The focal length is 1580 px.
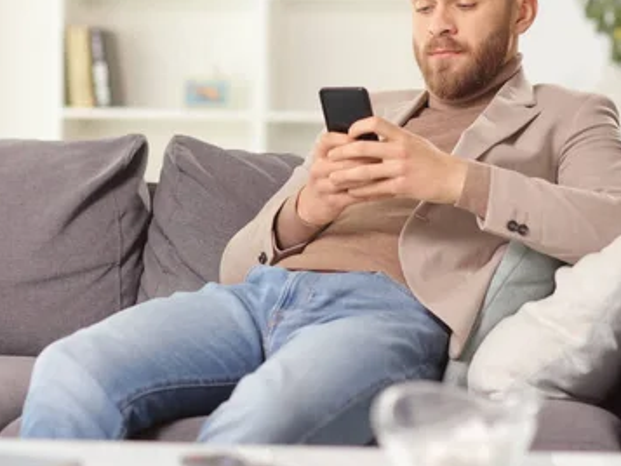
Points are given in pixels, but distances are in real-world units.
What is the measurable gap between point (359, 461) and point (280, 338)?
2.32 feet

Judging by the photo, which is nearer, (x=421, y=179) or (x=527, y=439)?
(x=527, y=439)

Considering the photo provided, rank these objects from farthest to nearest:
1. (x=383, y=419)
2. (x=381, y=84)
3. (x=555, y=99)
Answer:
(x=381, y=84) → (x=555, y=99) → (x=383, y=419)

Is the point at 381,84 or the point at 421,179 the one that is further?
the point at 381,84

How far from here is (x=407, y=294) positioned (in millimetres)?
2260

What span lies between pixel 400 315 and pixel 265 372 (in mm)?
344

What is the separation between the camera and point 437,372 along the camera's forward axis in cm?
224

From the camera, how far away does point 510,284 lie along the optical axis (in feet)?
7.39

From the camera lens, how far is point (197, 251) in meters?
2.68

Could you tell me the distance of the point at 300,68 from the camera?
17.1 ft

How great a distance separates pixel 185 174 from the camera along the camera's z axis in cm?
276

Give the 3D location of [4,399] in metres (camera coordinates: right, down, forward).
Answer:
(-0.45, 0.25, 2.34)

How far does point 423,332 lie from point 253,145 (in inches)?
117

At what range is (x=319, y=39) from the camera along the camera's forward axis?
5.20m

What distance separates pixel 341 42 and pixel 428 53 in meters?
2.75

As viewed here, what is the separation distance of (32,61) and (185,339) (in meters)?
3.43

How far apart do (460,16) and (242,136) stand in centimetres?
283

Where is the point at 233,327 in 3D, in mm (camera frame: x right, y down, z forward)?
(-107, 132, 2197)

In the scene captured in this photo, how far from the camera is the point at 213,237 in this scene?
8.83ft

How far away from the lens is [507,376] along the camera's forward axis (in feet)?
6.93

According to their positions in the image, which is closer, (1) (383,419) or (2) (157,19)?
(1) (383,419)

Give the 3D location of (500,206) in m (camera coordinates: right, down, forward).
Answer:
(0.26, -0.04, 2.15)

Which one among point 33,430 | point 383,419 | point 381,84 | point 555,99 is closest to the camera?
point 383,419
